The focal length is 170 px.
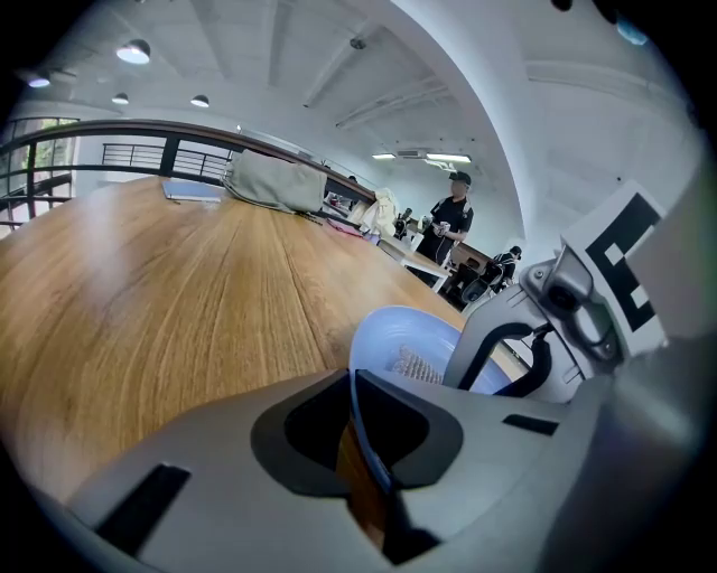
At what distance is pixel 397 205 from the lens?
951 millimetres

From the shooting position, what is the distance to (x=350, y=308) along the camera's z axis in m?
0.223

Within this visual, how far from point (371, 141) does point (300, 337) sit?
6289 mm

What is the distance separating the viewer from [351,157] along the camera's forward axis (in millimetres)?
4609

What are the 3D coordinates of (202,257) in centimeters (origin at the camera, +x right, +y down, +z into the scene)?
(-18.5, -3.4, 16.1)

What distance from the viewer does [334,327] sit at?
0.176 meters

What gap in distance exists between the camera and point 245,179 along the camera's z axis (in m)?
0.438

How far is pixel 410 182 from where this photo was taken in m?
4.589

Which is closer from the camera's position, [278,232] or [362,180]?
[278,232]

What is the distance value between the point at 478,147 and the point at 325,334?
4312 millimetres

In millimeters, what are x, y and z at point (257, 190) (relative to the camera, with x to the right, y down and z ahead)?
(-323, -313, 464)

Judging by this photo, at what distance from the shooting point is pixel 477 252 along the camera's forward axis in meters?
3.291

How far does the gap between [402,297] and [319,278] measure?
0.183 m

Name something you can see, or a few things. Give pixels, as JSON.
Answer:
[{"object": "person", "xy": [452, 218]}]

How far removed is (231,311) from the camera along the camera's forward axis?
128 millimetres

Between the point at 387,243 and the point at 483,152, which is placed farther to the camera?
the point at 483,152

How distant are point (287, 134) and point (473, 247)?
18.901ft

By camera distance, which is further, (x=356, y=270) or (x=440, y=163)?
(x=440, y=163)
